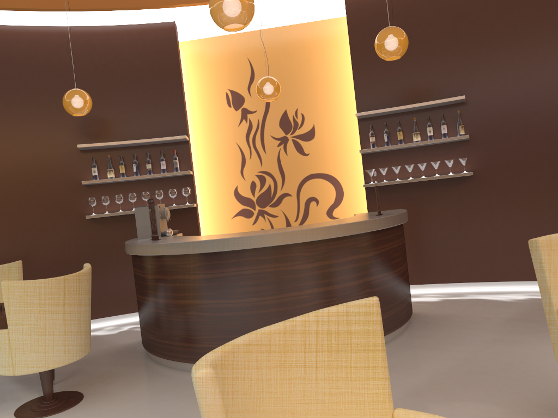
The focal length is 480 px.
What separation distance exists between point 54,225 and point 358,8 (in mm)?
4624

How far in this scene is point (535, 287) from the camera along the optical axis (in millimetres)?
5568

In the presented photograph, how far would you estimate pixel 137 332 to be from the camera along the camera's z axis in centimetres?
557

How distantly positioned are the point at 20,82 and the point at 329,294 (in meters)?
4.63

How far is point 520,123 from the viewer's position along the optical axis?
5.43 meters

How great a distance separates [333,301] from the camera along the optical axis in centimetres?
386

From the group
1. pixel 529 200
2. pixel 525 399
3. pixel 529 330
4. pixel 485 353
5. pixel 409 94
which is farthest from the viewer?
pixel 409 94

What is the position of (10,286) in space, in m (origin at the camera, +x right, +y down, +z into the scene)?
(-1.80, 0.52, 3.23)

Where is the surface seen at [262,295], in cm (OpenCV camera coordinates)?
(-13, 68, 377)

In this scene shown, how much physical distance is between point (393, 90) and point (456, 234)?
192 cm

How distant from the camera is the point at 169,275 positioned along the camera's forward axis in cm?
403

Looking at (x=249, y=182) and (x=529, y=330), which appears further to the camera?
(x=249, y=182)

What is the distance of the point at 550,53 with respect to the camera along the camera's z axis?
17.2ft

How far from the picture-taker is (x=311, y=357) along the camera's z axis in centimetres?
147

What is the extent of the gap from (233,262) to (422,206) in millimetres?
3039

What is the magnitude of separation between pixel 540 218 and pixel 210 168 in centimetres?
434

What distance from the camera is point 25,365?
10.9 feet

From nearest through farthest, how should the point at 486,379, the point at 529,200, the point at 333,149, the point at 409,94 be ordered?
the point at 486,379 → the point at 529,200 → the point at 409,94 → the point at 333,149

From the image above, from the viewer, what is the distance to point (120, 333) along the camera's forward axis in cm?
561

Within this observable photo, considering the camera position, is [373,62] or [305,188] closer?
[373,62]

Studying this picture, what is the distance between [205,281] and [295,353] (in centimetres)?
250

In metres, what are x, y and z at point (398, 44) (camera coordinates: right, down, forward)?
(1.05, -1.44, 4.23)

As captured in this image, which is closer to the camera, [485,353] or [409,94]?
[485,353]
